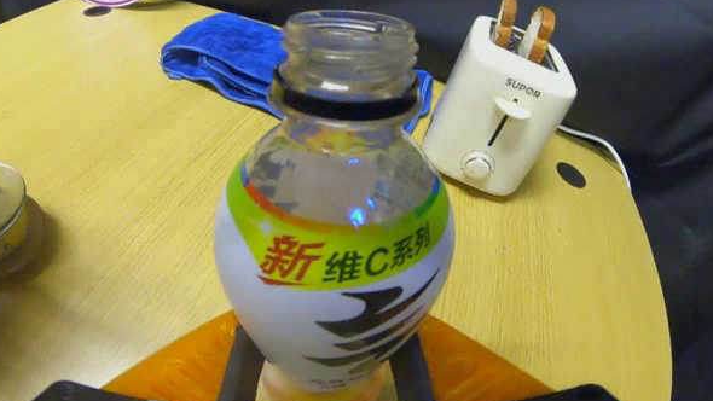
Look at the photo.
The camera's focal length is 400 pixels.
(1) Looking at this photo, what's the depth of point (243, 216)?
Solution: 8.4 centimeters
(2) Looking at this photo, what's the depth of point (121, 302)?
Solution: 23.6 centimeters
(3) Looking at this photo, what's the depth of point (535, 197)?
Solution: 45.8 centimeters
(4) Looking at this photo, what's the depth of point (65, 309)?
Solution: 21.4 centimeters
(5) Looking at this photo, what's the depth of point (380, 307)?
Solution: 8.6 centimeters
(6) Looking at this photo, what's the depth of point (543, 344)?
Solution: 30.6 centimeters
